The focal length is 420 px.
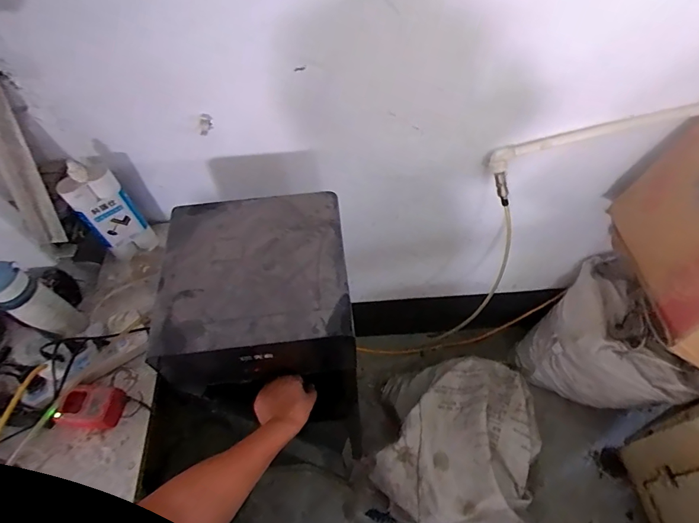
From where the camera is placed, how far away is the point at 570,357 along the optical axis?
4.059 ft

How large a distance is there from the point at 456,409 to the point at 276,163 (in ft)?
3.12

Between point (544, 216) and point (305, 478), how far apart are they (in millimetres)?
1144

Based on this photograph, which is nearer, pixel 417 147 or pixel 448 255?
pixel 417 147

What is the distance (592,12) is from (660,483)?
1.20m

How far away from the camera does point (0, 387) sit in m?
0.84

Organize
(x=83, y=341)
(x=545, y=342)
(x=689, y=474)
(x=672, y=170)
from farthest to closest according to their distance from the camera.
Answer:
(x=545, y=342) > (x=689, y=474) > (x=672, y=170) > (x=83, y=341)

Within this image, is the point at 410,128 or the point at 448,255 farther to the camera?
the point at 448,255

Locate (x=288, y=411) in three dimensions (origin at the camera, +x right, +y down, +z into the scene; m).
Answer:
(-0.097, 0.240, 0.672)

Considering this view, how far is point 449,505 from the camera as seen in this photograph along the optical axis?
119.0 centimetres

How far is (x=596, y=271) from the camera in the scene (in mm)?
1285

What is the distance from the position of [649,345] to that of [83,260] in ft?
4.52

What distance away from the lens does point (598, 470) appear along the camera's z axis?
1408 mm

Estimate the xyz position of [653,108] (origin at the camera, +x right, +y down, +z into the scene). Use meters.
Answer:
(0.602, -0.303, 0.832)

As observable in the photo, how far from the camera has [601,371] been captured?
1.20m

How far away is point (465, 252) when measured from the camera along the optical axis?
1.23 m

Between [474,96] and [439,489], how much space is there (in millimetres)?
1049

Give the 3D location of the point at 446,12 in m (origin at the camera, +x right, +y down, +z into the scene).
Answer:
(0.161, -0.415, 0.698)

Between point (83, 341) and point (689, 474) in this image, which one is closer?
point (83, 341)

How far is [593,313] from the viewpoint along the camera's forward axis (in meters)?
1.30

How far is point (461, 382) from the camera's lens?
1397 mm

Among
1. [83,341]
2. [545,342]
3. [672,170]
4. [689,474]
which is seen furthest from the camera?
[545,342]

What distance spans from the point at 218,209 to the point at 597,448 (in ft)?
4.83
